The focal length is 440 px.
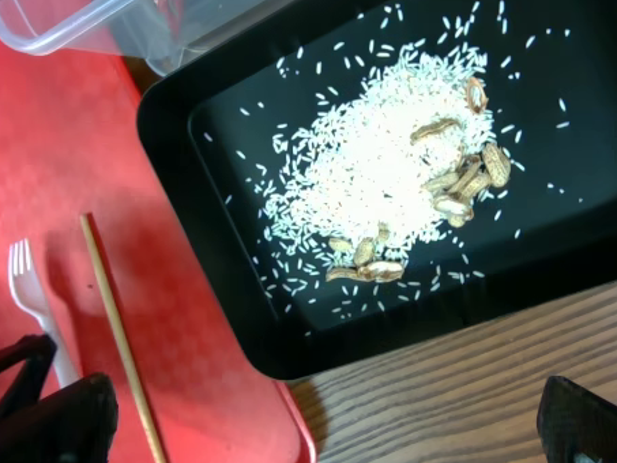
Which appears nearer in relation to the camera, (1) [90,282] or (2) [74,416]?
(2) [74,416]

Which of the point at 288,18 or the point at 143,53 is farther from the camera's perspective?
the point at 143,53

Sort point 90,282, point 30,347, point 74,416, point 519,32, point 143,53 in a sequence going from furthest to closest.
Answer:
point 90,282
point 30,347
point 143,53
point 519,32
point 74,416

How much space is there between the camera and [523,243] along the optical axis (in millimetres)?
248

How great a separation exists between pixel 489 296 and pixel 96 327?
0.923 feet

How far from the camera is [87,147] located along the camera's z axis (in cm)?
30.7

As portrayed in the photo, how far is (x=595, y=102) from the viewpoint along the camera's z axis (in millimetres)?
224

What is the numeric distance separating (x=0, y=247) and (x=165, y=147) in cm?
18.4

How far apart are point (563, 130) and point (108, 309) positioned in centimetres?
32.0

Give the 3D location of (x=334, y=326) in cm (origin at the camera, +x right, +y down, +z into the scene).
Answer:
(1.7, 6.2, 29.0)

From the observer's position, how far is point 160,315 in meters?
0.322

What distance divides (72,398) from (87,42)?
0.567 ft

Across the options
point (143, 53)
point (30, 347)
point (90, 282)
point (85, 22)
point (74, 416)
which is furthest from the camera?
point (90, 282)

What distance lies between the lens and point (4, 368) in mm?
282

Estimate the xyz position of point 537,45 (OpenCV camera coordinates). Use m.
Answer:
(0.120, -0.097, 0.225)

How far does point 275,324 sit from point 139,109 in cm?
15.5

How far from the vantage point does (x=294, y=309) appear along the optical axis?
0.295m

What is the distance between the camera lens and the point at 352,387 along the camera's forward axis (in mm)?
299

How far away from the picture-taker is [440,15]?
0.765 feet

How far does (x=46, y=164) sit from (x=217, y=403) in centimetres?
21.1

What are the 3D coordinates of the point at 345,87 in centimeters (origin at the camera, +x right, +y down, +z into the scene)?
(2.1, -8.3, 25.4)

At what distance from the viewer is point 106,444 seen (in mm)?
93
